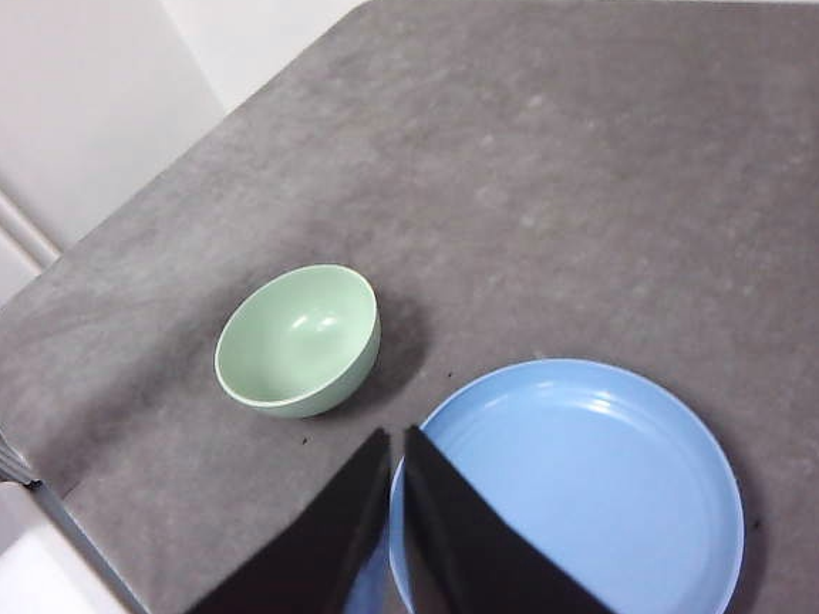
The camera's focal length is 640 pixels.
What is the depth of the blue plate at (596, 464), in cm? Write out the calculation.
Actual span ≈ 18.3 cm
Opposite edges: (486, 375), (735, 578)
Span in pixels = √((735 - 486)² + (578 - 375)²) = 321 px
Distance from the camera = focal length × actual span / span in pixels = 640 × 18.3 / 321 = 36.5 cm
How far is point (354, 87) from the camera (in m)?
0.838
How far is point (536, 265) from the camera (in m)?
0.531
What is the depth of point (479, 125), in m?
0.690
